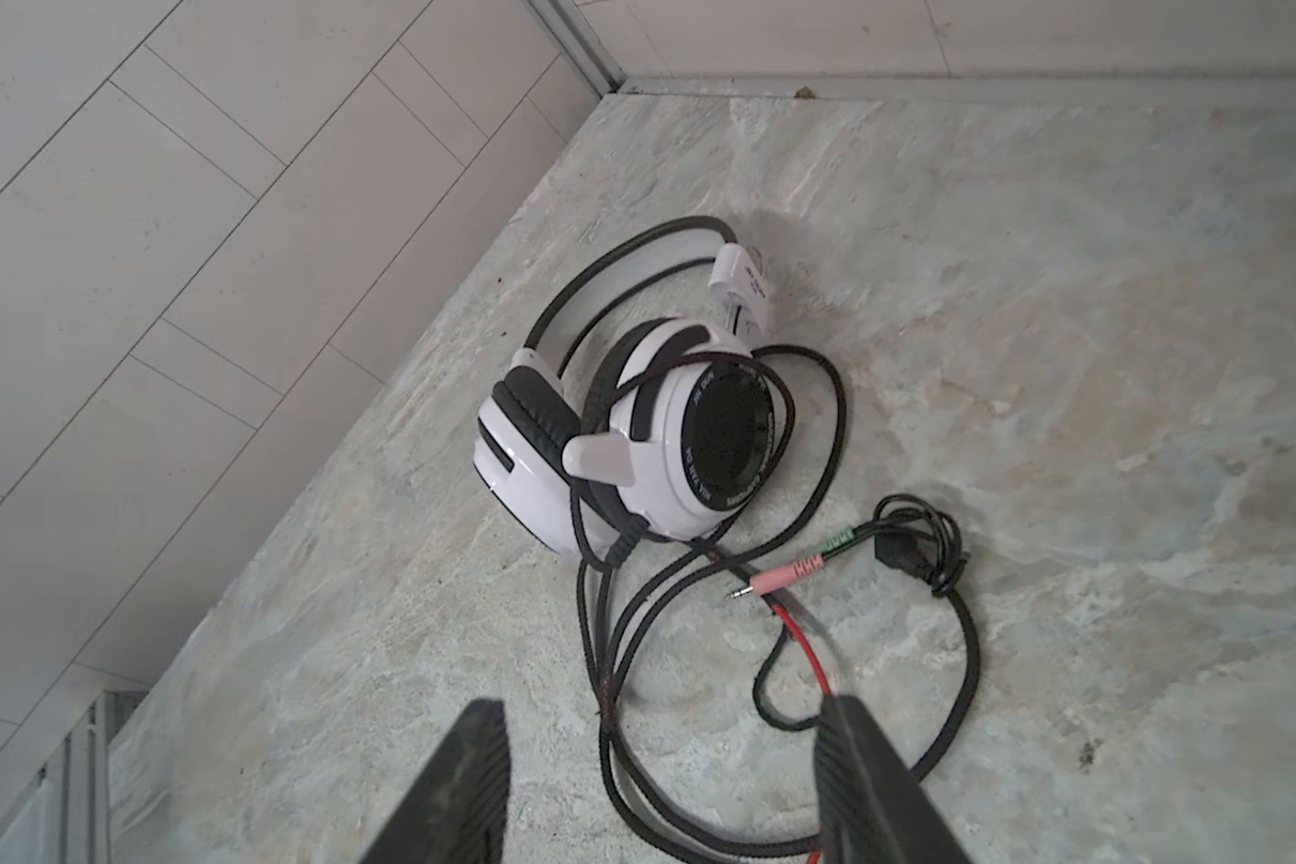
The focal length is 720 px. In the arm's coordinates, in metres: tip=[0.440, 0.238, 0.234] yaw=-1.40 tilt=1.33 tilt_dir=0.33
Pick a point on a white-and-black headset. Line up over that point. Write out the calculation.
White-and-black headset: at (646, 437)
Spot straight below the gripper: below the image
Offset right in the image ≈ -0.081 m
Offset up in the image ≈ 0.163 m
Image right, in the arm's axes = (cos(yaw), sin(yaw)) = (cos(-1.40), sin(-1.40)) = (0.170, -0.985)
Image up, in the arm's axes = (-sin(yaw), cos(yaw)) = (0.985, 0.170)
Move = offset right * image right + offset up * image up = -0.081 * (0.170, -0.985) + 0.163 * (0.985, 0.170) = (0.147, 0.107) m
New position = tip + move = (0.440, 0.238) + (0.147, 0.107) = (0.587, 0.345) m
Distance to move = sqrt(0.147^2 + 0.107^2) = 0.182 m
Lined up already (within 0.02 m)? 0.182 >= 0.02, so no
